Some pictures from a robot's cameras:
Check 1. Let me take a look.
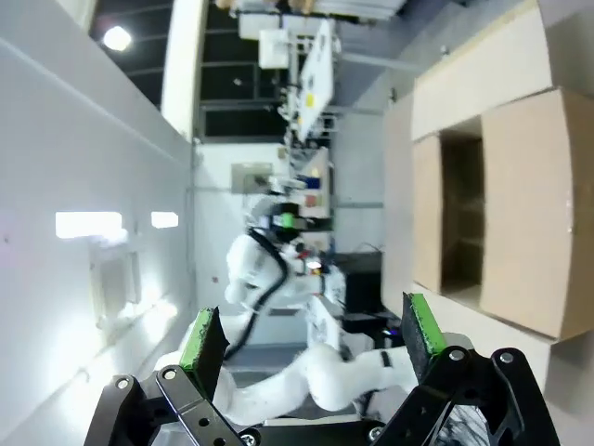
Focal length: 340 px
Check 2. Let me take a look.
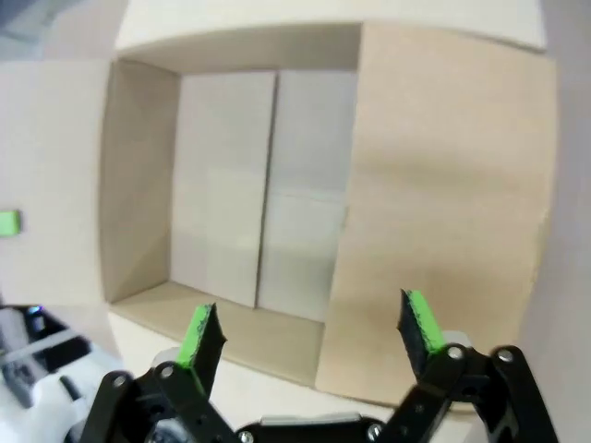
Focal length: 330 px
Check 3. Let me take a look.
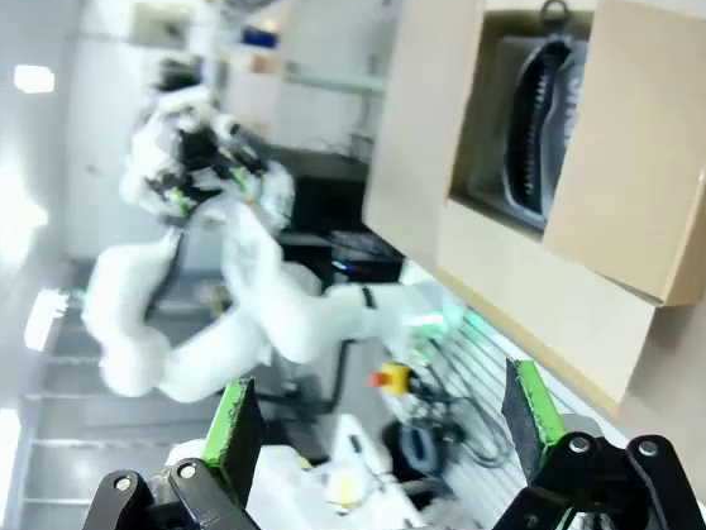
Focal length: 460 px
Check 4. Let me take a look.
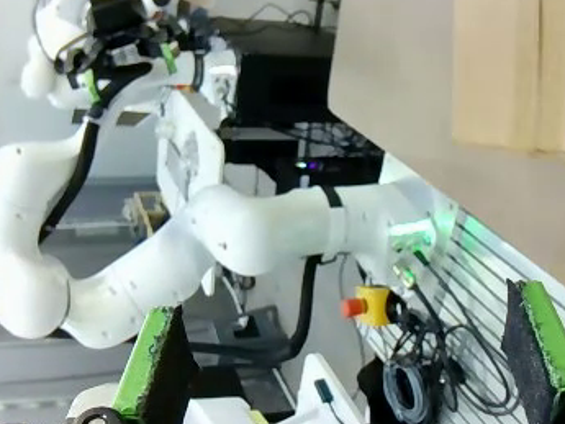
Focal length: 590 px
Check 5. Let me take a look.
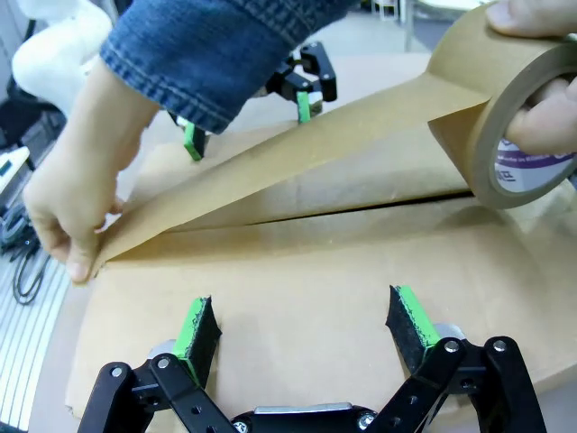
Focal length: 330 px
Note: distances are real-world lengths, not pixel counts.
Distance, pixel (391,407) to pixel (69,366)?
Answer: Straight line: 32.3 cm.
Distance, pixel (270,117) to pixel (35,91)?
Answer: Somewhere around 43.0 cm.
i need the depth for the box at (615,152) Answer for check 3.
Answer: Roughly 36.4 cm from the viewpoint.
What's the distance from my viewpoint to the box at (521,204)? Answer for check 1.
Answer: Maybe 30.8 cm.
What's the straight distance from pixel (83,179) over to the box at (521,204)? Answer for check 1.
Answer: The distance is about 249.7 cm.
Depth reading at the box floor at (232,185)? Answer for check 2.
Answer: It's roughly 33.9 cm from the lens.
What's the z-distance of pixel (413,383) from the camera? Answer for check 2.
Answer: It's 19.6 cm away.
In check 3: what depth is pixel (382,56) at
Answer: Maybe 253.6 cm.
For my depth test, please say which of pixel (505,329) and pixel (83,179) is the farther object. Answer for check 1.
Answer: Pixel (83,179) is farther.
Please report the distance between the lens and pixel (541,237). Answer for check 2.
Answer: 16.1 cm.
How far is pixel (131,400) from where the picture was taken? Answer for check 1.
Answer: It's 9.1 cm away.
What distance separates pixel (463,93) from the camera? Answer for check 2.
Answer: 16.4 cm or so.
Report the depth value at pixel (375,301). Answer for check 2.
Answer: About 19.9 cm.
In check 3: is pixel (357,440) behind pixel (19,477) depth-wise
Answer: Nope
